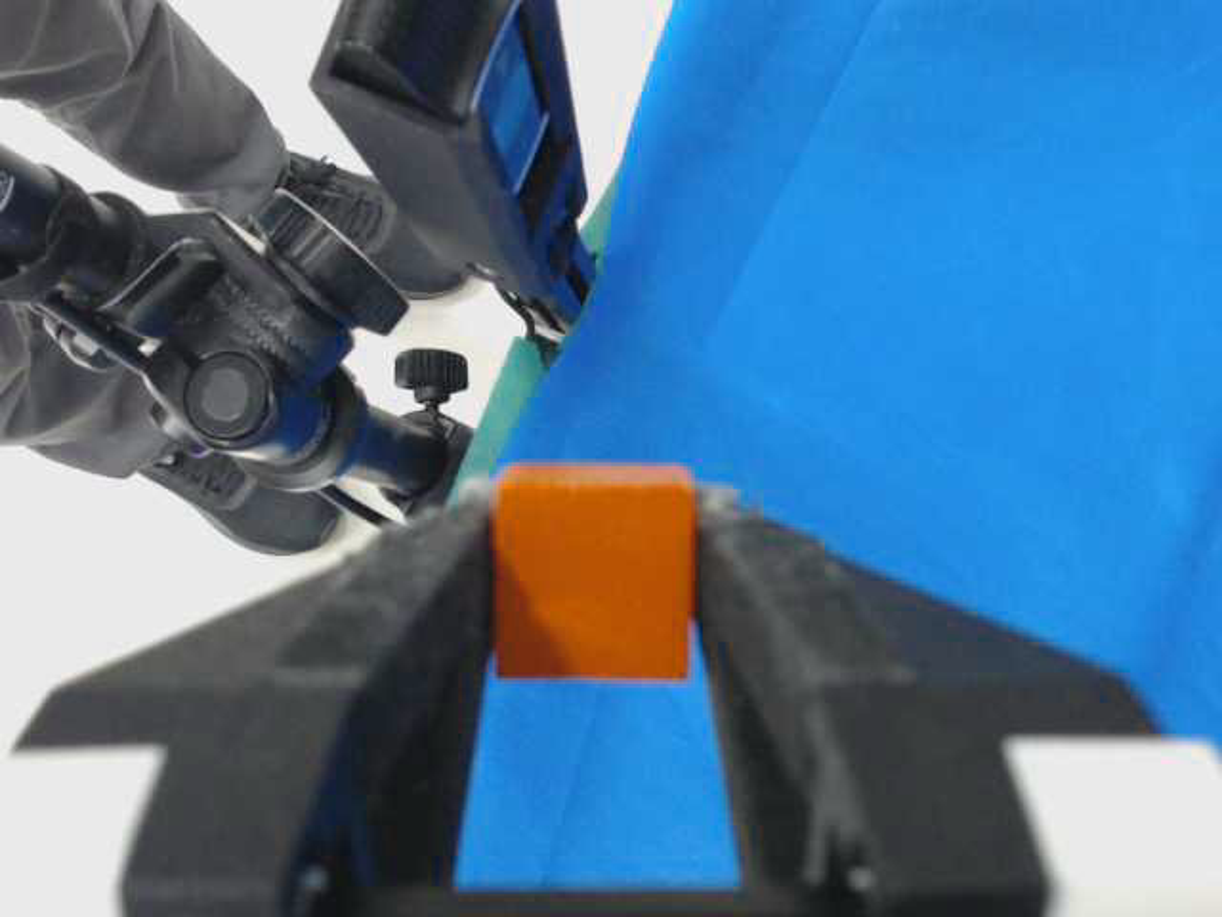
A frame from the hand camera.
**Question:** open gripper how much for the block?
**Answer:** 0.023m

**Question:** Could you estimate how far the block is from the camera?
**Answer:** 0.141m

